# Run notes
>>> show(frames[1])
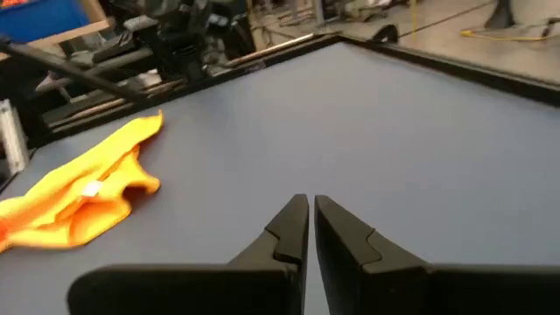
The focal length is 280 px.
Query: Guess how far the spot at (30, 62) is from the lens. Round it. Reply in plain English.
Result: The estimated depth of the spot at (30, 62) from the camera is 52 cm.
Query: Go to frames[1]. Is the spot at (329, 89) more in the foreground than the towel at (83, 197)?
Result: No
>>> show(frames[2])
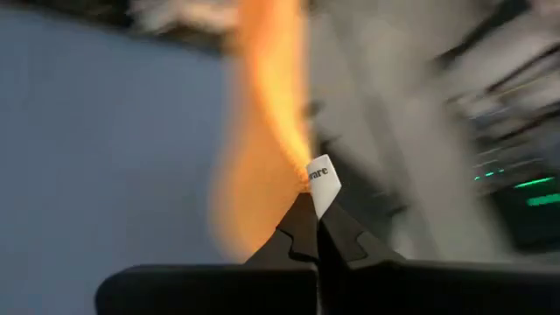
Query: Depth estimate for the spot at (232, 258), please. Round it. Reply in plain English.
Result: In camera coordinates, the spot at (232, 258) has a depth of 47 cm.
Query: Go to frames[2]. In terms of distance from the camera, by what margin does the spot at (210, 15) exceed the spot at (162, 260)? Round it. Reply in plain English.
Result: Relative to the spot at (162, 260), the spot at (210, 15) is further back by 24 cm.
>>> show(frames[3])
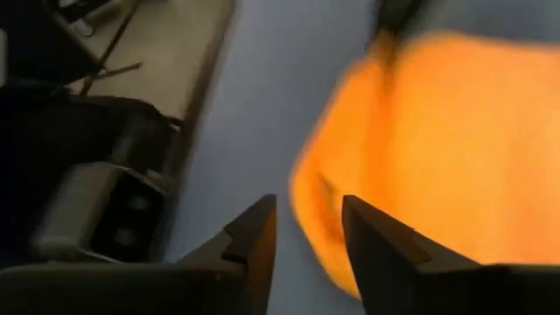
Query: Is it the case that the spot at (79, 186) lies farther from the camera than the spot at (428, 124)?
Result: No
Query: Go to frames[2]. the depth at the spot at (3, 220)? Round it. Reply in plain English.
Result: The spot at (3, 220) has a depth from the camera of 37 cm.
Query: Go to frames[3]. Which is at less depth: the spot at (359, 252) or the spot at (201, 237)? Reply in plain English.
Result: Weighing the spot at (359, 252) against the spot at (201, 237) for camera distance, the nearer is the spot at (359, 252).
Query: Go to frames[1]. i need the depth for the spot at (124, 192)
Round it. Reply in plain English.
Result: In camera coordinates, the spot at (124, 192) has a depth of 37 cm.
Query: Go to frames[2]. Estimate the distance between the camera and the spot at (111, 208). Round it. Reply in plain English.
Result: The spot at (111, 208) appears at a camera distance of 43 cm.
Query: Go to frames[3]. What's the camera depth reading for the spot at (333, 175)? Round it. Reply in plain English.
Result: The spot at (333, 175) is at a depth of 15 cm.
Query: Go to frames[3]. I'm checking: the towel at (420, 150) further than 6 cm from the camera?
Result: Yes
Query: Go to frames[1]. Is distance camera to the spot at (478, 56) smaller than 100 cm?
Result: No
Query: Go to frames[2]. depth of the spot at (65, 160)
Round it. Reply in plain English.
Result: Seen from the camera, the spot at (65, 160) lies at a depth of 44 cm.
